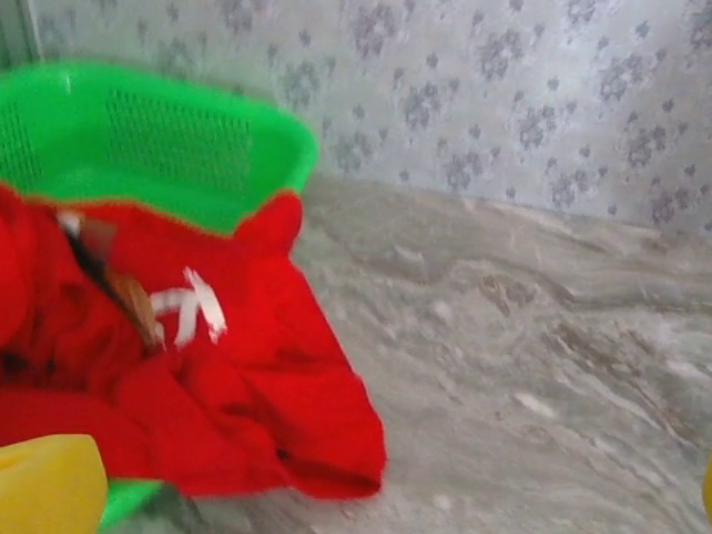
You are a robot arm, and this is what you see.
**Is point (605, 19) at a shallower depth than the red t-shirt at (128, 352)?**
Nope

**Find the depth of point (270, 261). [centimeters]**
Roughly 37 centimeters

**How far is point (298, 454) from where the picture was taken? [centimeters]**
Roughly 36 centimeters

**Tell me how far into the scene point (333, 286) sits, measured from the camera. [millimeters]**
Roughly 519 millimeters

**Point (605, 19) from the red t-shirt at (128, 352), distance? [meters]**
Roughly 0.46 meters

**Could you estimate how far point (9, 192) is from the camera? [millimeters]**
Roughly 422 millimeters

